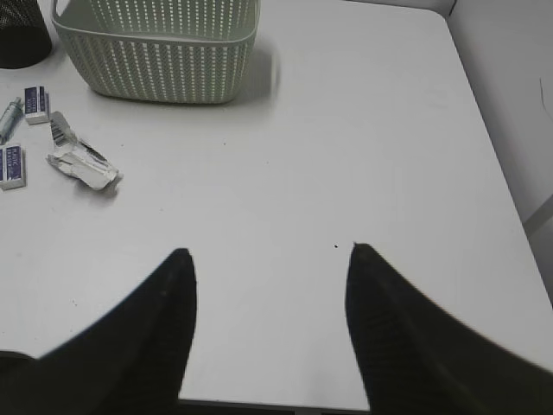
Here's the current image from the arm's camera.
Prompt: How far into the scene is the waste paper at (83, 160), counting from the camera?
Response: The picture puts the waste paper at a depth of 16.0 in.

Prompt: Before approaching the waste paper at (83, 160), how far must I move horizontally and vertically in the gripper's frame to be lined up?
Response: The alignment correction needed for the waste paper at (83, 160) in the gripper frame is 6.9 in left and 2.7 in down.

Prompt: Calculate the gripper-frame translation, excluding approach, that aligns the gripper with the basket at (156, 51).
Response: To point right at the basket, I need to shift 4.2 in left and 1.0 in up.

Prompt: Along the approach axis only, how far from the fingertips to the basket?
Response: The approach-axis offset between the TCP and the basket is 13.2 in.

